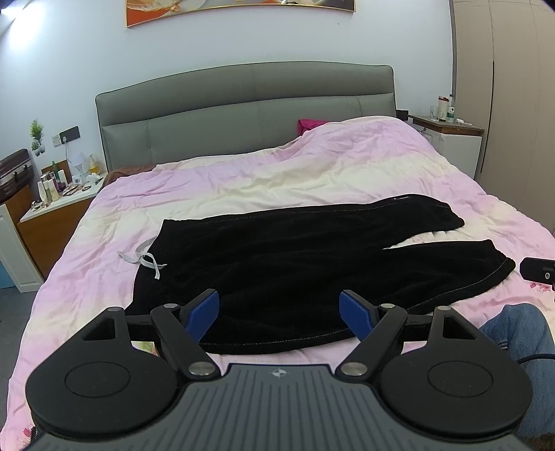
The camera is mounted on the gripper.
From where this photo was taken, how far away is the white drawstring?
About 0.540m.
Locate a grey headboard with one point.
242,111
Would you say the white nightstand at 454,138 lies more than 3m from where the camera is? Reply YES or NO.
NO
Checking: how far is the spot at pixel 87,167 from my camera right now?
Roughly 1.275m from the viewpoint.
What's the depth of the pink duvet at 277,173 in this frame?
Estimated at 0.885m.
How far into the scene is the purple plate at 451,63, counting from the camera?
This image doesn't seem to have a purple plate in it.
